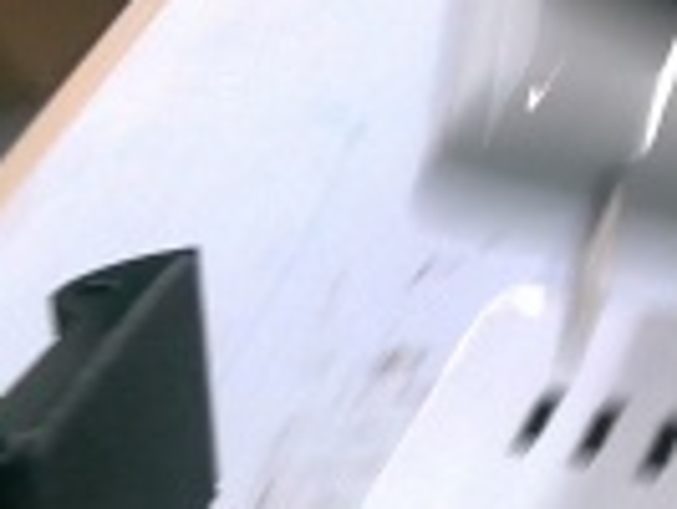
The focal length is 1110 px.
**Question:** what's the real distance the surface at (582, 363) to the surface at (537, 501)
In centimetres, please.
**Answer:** 3.1 cm.

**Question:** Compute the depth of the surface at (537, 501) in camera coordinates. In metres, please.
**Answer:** 0.193 m.

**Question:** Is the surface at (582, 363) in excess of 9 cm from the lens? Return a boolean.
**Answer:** True

